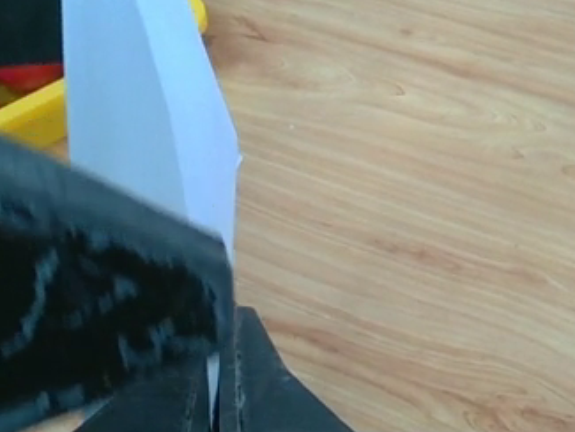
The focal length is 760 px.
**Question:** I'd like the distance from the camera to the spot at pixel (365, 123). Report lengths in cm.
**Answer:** approx. 53 cm

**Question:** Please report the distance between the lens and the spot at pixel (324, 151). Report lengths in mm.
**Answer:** approx. 518 mm

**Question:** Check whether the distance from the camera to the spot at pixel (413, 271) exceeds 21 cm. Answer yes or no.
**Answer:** yes

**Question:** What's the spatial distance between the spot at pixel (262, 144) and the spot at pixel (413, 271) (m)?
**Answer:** approx. 0.13 m

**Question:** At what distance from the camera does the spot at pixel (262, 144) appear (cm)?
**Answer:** approx. 52 cm

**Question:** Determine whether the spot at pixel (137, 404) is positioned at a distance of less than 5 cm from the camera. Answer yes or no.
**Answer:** no

